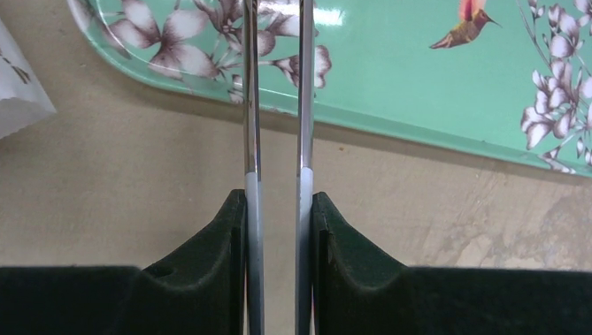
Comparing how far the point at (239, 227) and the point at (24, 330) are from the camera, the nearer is the point at (24, 330).
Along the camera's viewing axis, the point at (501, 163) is 30 cm out.
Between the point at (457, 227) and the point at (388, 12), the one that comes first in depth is the point at (388, 12).
